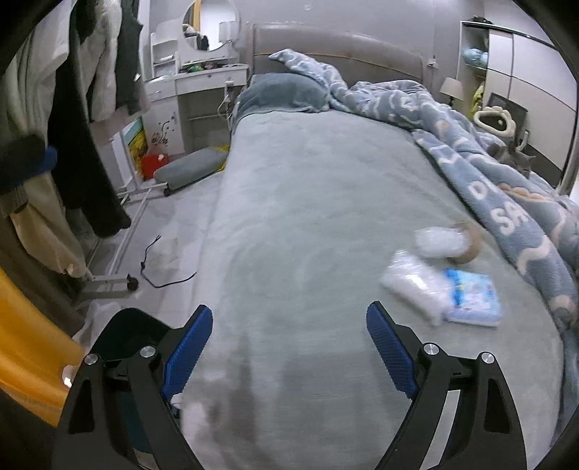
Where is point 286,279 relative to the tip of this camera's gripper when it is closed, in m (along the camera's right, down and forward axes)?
(-0.003, -0.005, 0.062)

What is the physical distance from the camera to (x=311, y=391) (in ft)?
0.394

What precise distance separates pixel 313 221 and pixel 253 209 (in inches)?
3.07

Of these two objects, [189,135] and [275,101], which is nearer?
[275,101]

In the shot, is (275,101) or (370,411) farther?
(275,101)

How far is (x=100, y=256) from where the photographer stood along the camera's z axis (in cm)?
75.6

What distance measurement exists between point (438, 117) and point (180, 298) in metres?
0.992

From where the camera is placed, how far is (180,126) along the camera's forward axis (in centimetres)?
124.9

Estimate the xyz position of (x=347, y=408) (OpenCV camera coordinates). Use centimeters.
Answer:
(3.8, 10.5, 10.9)

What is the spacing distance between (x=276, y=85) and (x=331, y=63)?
2.705 ft

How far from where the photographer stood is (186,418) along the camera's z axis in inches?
4.52

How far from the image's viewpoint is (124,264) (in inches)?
29.17

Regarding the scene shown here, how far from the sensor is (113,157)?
88.0 cm

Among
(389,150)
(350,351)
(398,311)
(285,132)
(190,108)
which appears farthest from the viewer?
(190,108)

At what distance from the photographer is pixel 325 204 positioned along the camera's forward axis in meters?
0.278

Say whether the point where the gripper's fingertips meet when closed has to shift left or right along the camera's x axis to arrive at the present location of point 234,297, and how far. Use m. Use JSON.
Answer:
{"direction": "left", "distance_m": 0.048}

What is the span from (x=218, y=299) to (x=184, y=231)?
0.815 metres

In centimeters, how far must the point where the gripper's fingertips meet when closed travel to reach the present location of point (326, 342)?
4.7

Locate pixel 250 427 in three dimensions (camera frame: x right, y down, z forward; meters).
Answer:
(-0.024, 0.116, 0.103)

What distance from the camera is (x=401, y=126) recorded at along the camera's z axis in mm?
717

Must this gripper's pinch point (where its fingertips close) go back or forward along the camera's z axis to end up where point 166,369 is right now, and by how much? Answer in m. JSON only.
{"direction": "back", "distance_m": 0.068}

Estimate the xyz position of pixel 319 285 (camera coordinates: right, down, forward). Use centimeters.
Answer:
(2.6, 3.6, 18.5)

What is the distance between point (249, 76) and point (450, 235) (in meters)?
1.515

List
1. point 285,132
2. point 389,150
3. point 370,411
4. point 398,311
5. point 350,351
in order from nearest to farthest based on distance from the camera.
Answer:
1. point 370,411
2. point 350,351
3. point 398,311
4. point 389,150
5. point 285,132

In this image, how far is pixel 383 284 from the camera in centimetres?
18.4

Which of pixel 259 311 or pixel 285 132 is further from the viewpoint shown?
pixel 285 132

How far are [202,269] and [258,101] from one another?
0.852 m
